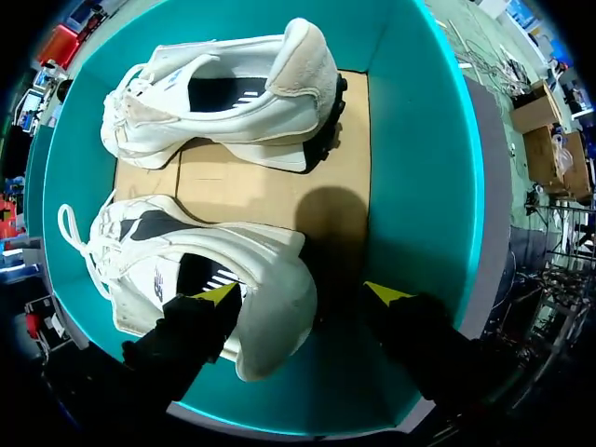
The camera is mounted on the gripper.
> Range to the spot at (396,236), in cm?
Measured from the camera, the spot at (396,236) is 12.1 cm away.
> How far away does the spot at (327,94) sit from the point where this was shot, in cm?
From the lens, the spot at (327,94) is about 9.7 cm away.
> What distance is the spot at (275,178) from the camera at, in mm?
The range from the camera to the spot at (275,178) is 188 mm.
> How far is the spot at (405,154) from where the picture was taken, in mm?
The distance from the camera to the spot at (405,154) is 109 mm.
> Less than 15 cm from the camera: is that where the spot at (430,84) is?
Yes
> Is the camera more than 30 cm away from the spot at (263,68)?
No
